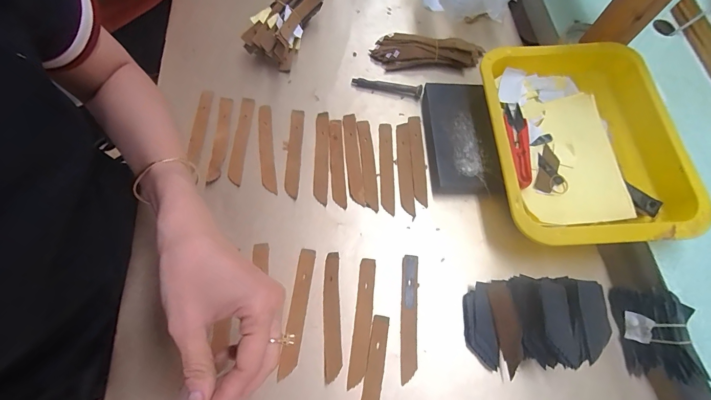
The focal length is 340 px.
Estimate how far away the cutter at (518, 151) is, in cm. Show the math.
Edge pixels: (506, 103), (526, 187)
Real size across the line of sight ≈ 10.4 cm
Apparent size = sqrt((526 - 506)^2 + (187 - 103)^2) = 86 px
Distance = focal length * real size / apparent size = 340 * 10.4 / 86 = 41.1 cm
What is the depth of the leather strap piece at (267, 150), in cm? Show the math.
Edge pixels: (262, 105), (270, 191)
Real size across the line of sight ≈ 10.9 cm
Apparent size = sqrt((270 - 262)^2 + (191 - 105)^2) = 86 px
Distance = focal length * real size / apparent size = 340 * 10.9 / 86 = 43.1 cm
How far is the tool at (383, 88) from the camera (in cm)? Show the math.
Edge pixels: (351, 84), (422, 92)
Real size across the line of sight ≈ 9.8 cm
Apparent size = sqrt((422 - 351)^2 + (92 - 84)^2) = 71 px
Distance = focal length * real size / apparent size = 340 * 9.8 / 71 = 46.9 cm
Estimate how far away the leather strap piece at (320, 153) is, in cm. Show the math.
Edge pixels: (323, 112), (319, 202)
Real size across the line of sight ≈ 11.3 cm
Apparent size = sqrt((323 - 319)^2 + (202 - 112)^2) = 90 px
Distance = focal length * real size / apparent size = 340 * 11.3 / 90 = 42.7 cm
